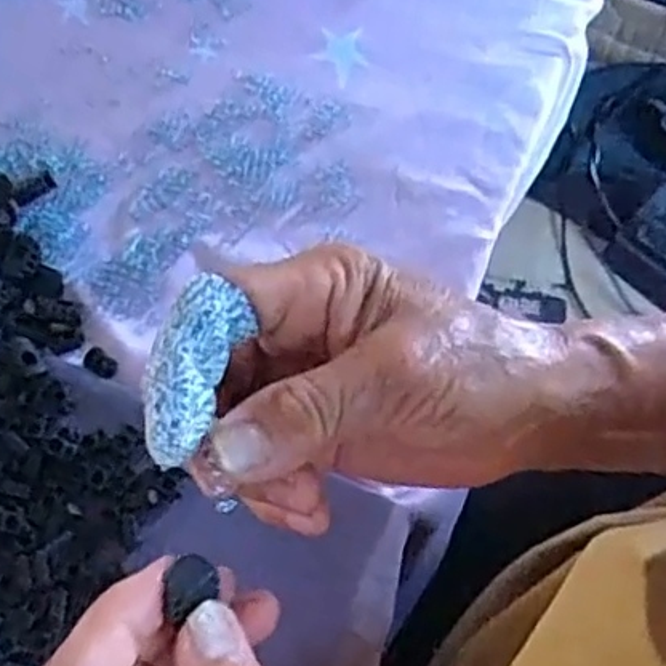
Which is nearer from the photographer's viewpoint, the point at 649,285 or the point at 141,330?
the point at 141,330

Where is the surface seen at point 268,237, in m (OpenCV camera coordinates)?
(-0.032, -0.046, 0.456)

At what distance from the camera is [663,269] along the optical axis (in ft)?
2.59

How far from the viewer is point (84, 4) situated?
51.8 centimetres

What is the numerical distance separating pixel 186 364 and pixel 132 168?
0.25m

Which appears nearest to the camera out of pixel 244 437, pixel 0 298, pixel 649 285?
pixel 244 437

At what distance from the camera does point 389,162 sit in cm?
47.4

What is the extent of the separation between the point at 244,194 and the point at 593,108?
49.5 cm

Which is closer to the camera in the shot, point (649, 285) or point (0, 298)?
point (0, 298)

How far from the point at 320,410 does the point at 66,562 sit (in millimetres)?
184

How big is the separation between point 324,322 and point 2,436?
0.20 meters

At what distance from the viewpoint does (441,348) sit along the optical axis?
0.26 metres

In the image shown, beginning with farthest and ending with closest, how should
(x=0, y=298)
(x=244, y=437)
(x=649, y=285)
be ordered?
(x=649, y=285)
(x=0, y=298)
(x=244, y=437)

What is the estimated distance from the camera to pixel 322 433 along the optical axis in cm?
24.4

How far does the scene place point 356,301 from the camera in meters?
0.26

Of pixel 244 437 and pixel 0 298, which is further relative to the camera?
pixel 0 298

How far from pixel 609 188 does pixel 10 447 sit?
0.62 metres

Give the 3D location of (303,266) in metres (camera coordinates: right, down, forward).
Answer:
(-0.009, -0.019, 0.268)

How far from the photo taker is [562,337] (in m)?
0.28

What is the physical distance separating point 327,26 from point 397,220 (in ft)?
0.42

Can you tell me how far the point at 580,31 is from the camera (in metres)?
0.52

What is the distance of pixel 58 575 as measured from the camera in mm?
372

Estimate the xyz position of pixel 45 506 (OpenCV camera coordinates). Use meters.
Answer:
(-0.120, 0.072, 0.382)
